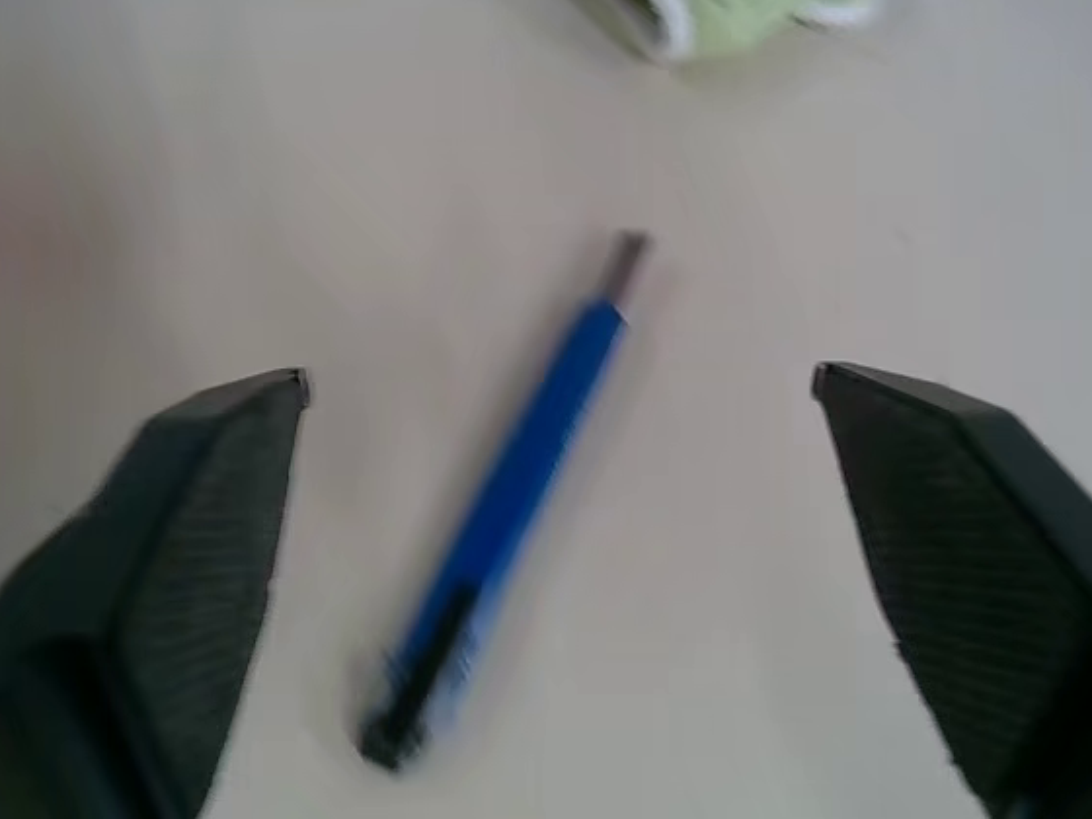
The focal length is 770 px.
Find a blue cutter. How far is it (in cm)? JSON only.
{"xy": [504, 506], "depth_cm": 17.3}
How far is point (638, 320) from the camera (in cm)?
21.1
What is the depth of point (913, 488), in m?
0.079
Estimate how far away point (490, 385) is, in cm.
19.3
